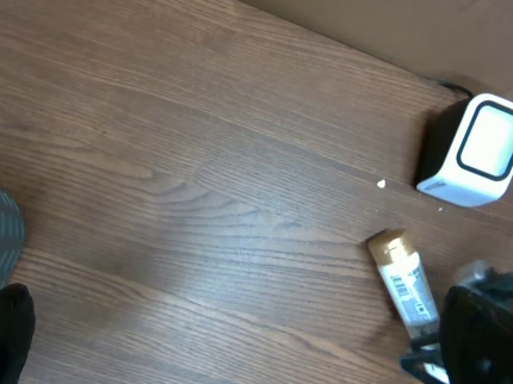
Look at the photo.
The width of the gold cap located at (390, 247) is 4.2 cm.
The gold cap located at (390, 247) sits 44.8 cm from the camera.
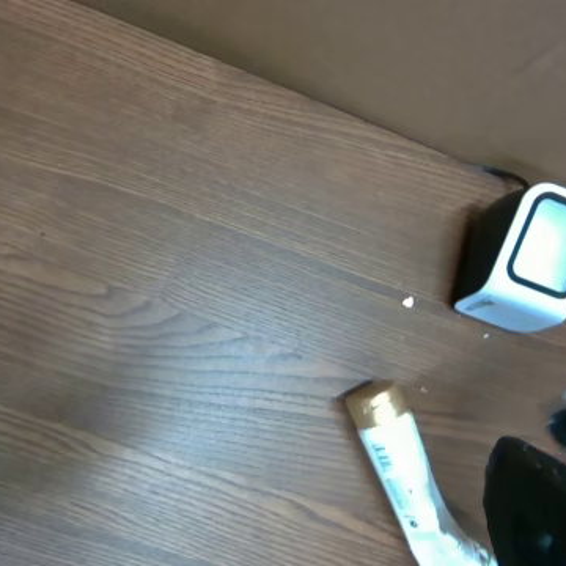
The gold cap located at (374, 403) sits 44.5 cm from the camera.
